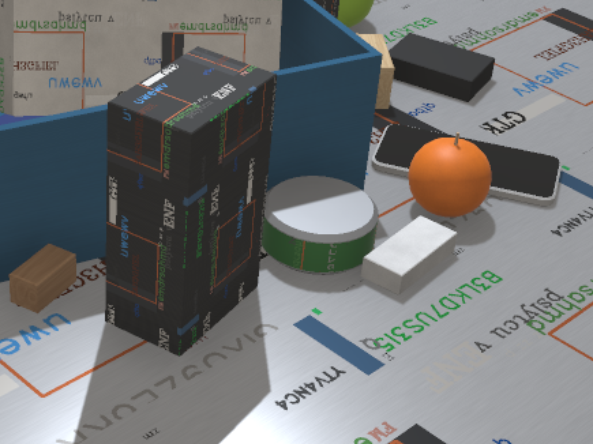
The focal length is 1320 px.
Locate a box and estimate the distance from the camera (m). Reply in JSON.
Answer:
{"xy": [186, 196], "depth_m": 0.786}

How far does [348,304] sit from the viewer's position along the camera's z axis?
0.918m

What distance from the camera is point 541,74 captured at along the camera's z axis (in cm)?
123.9

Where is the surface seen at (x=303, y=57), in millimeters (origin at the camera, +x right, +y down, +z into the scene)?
(5, -132, 1063)

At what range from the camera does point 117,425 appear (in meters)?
0.796

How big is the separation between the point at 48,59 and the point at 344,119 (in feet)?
0.730

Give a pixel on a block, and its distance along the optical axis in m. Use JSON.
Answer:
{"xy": [408, 255], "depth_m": 0.943}

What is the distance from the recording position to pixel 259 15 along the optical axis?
1.023 m

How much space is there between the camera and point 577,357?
89.3 cm

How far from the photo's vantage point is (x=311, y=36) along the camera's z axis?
1044 mm

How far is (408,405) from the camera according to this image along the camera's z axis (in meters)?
0.837

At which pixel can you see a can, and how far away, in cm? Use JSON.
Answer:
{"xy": [319, 225], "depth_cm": 93.4}

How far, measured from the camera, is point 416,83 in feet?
3.921

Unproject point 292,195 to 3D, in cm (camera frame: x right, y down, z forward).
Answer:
(-0.3, -1.9, 96.3)
